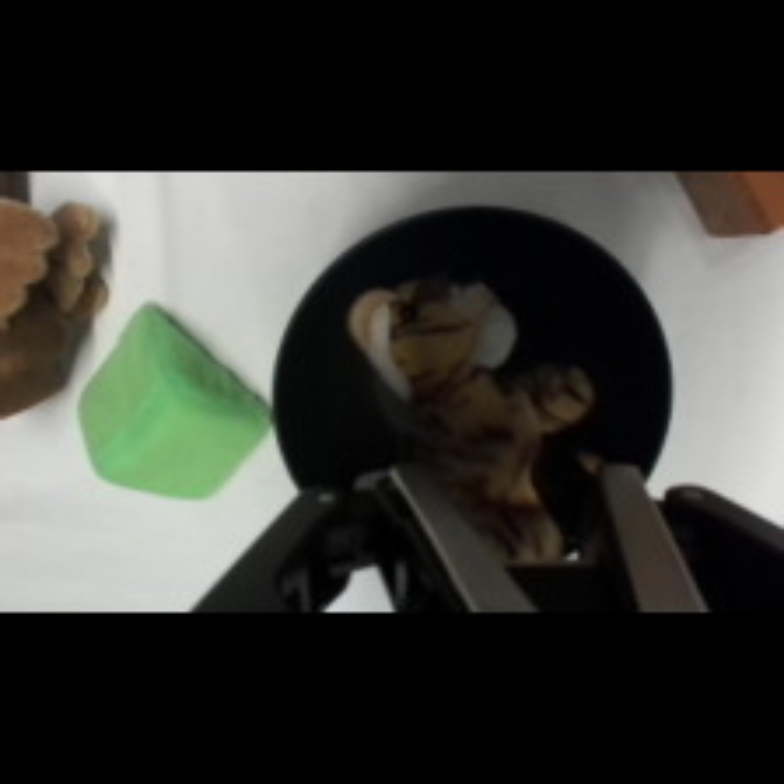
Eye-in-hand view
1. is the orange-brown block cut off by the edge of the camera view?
Yes, it's only partly visible at the top right.
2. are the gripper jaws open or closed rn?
The gripper jaws are open.
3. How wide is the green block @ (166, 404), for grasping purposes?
97 mm
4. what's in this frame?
A wrist-camera view of gripper jaws over a striped tan animal toy on a round black surface, with a green block, a brown carved-looking object and part of an orange-brown block on a white surface around it.
